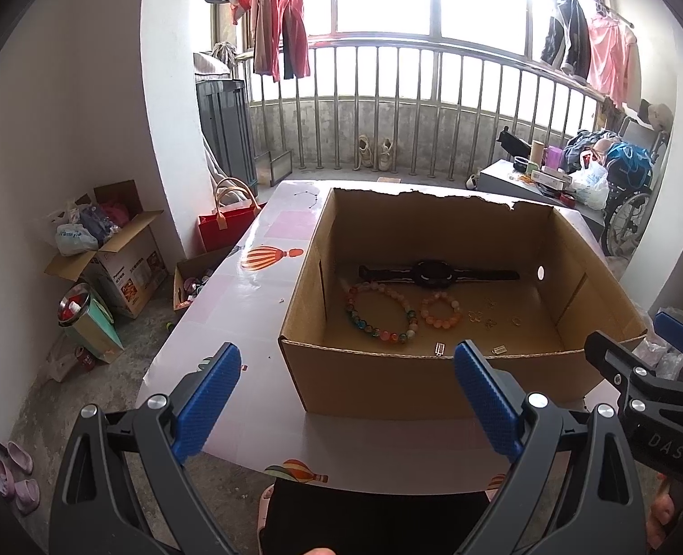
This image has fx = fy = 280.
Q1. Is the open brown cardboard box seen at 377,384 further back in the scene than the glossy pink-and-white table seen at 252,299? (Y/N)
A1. N.

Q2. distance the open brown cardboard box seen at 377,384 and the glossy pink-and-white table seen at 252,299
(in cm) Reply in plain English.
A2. Around 22.0 centimeters, point to point.

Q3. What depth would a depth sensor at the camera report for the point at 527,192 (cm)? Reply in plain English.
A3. It's about 81.8 centimeters away.

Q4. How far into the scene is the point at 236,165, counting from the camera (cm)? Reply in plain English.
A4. About 135.1 centimeters.

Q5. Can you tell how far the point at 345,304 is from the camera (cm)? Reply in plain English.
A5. Roughly 32.2 centimeters.

